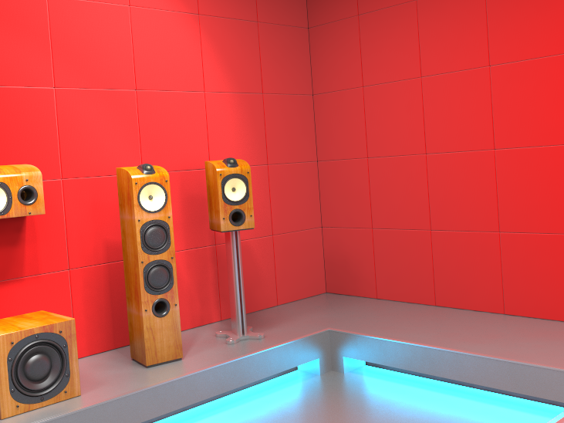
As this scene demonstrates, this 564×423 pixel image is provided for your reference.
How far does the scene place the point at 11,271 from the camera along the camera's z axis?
3636 millimetres

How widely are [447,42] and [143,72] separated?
1.88m

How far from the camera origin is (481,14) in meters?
4.01

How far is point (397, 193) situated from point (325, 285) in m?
1.01

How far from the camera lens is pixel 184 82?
4337mm

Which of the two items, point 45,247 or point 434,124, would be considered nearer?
point 45,247

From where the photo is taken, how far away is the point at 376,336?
151 inches

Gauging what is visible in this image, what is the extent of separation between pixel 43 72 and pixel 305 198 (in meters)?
2.08

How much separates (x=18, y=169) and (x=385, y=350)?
7.03 feet

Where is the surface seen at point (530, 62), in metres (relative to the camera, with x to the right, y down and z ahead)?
(1.42, -0.85, 3.81)

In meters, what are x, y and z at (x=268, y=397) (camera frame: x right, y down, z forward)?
(-0.07, 1.00, 3.75)

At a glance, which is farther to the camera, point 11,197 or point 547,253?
point 547,253

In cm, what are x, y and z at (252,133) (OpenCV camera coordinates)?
(-20, -54, 472)

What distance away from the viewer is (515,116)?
3916mm

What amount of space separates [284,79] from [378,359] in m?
2.15

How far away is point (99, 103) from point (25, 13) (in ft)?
1.98

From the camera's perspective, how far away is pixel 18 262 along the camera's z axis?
3.66 metres

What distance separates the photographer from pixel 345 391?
373 centimetres

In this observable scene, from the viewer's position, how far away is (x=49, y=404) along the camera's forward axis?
3144 mm

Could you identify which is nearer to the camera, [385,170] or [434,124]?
[434,124]

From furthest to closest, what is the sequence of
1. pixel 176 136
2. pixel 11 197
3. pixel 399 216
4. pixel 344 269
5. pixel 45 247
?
1. pixel 344 269
2. pixel 399 216
3. pixel 176 136
4. pixel 45 247
5. pixel 11 197

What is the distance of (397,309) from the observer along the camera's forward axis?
449 centimetres

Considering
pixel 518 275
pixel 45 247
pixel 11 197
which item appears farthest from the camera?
pixel 518 275
